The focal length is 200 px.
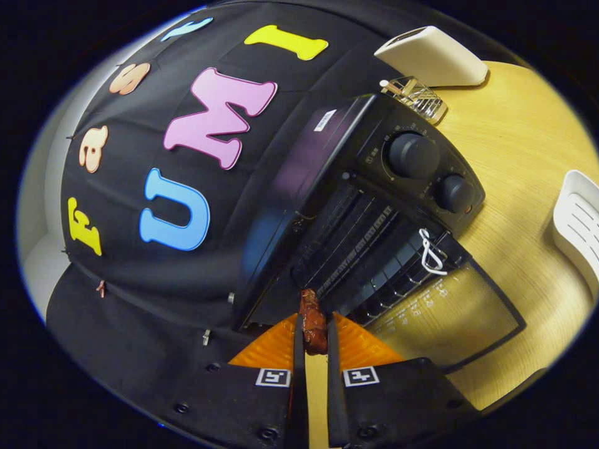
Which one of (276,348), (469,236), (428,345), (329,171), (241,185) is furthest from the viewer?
(241,185)

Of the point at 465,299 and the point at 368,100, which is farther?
the point at 465,299

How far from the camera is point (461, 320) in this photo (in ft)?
0.42

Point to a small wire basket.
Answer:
[418, 96]

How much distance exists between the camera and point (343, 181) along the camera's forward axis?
125 mm

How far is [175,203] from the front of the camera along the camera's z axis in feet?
2.15

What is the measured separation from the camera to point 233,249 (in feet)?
2.46

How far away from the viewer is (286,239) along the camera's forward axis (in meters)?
0.15

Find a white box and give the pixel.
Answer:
[432, 57]

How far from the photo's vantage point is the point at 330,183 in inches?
4.93

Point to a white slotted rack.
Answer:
(584, 227)

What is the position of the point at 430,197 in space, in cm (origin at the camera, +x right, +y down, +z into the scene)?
(10.4, -2.6, 13.9)

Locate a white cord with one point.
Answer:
[430,253]

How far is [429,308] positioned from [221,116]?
74.5 centimetres

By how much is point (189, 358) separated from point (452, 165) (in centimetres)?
110.6

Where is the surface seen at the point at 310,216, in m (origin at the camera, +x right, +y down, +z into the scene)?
(0.007, -0.007, 0.137)

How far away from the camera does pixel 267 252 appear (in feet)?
0.54

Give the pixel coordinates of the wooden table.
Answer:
[525,144]

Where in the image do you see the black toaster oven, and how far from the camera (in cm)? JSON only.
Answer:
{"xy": [344, 162], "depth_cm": 11.8}

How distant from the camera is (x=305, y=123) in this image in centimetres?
56.5

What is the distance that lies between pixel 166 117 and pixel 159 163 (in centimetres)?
19.8

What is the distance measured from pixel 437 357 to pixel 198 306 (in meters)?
0.96
